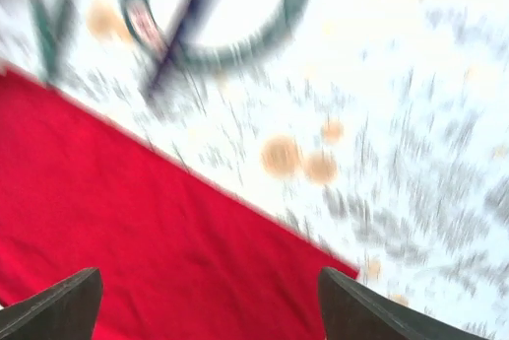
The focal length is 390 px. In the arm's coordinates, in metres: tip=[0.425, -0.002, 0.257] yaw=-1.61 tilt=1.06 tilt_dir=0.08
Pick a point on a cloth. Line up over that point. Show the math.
Cloth: pixel (208, 336)
Going straight down, the gripper lands at: (260, 288)
Error right in the picture ≈ -0.052 m
Error up in the picture ≈ -0.047 m
Picture right, in the arm's axes = (cos(yaw), sin(yaw)) = (cos(-1.61), sin(-1.61)) = (-0.039, -0.999)
Picture up, in the arm's axes = (-sin(yaw), cos(yaw)) = (0.999, -0.039)
Move = error right × picture right + error up × picture up = -0.052 × (-0.039, -0.999) + (-0.047) × (0.999, -0.039) = (-0.045, 0.054) m
New position = tip + move = (0.425, -0.002) + (-0.045, 0.054) = (0.380, 0.052) m
Length of the move = √((-0.045)² + 0.054²) = 0.070 m
Lined up before moving (within 0.02 m)? 0.070 ≥ 0.02, so no
